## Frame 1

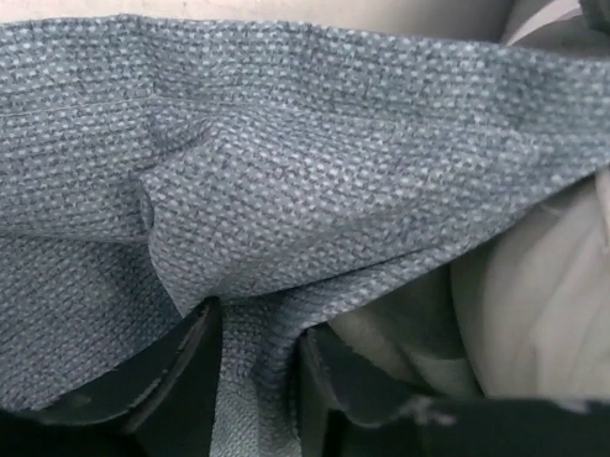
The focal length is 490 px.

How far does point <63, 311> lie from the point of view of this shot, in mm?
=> ~144 mm
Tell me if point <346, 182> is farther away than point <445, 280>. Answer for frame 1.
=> Nope
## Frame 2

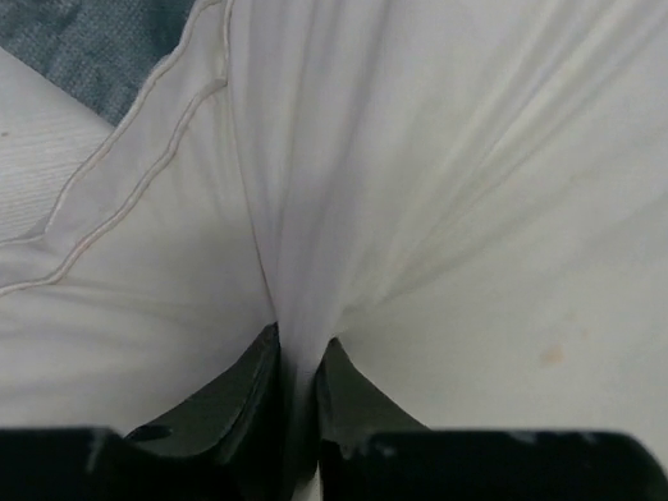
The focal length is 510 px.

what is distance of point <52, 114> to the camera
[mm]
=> ~309 mm
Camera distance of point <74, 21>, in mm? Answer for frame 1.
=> ~127 mm
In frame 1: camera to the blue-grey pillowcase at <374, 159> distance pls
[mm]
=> ~115 mm
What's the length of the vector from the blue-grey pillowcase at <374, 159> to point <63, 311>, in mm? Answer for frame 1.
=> ~104 mm
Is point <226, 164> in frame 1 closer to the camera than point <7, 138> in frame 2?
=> Yep
